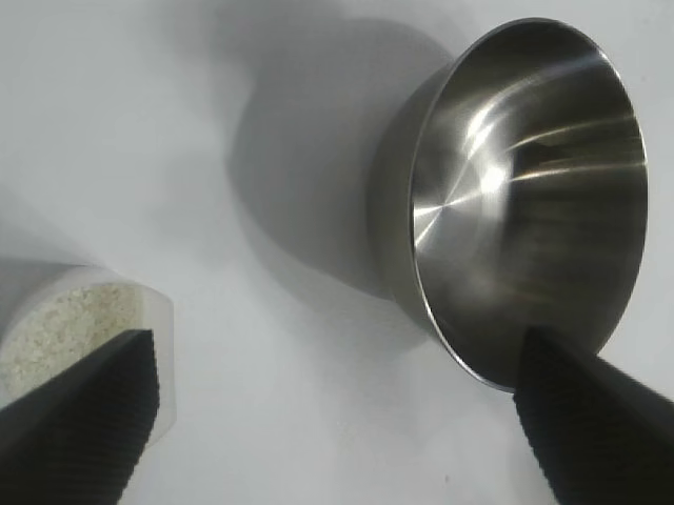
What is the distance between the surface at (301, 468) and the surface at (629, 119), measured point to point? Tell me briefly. My estimate is 12 inches.
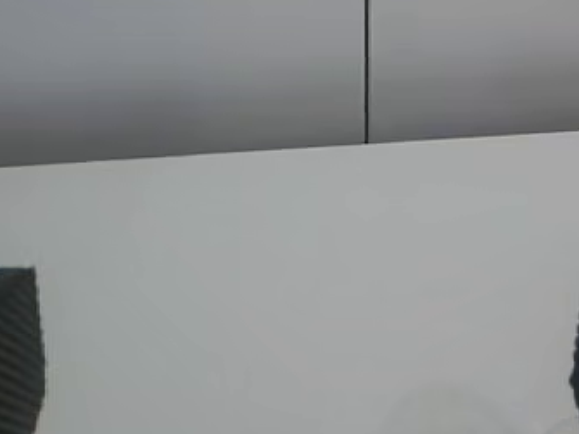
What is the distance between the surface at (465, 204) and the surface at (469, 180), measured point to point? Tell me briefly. My estimate is 1 inch.
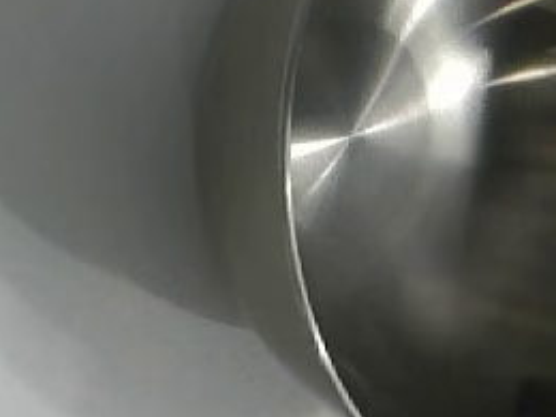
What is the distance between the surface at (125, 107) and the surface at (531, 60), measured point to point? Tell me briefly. My estimate is 6 inches.
